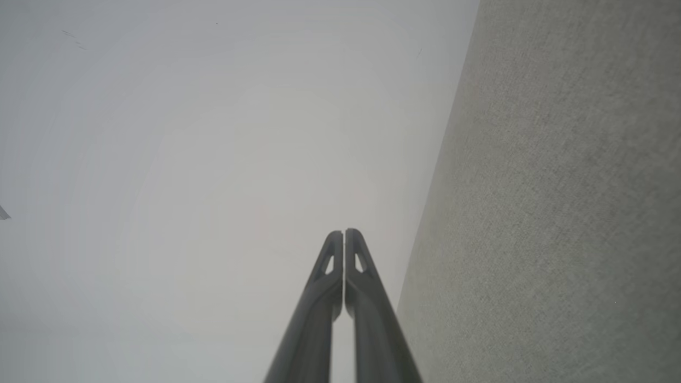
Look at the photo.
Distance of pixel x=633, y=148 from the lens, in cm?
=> 11.8
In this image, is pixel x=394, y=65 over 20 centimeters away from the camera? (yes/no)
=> yes
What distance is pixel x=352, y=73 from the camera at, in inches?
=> 19.7
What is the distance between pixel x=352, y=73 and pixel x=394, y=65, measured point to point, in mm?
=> 79
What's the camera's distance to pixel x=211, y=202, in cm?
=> 59.9
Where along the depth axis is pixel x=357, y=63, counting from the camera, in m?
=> 0.494
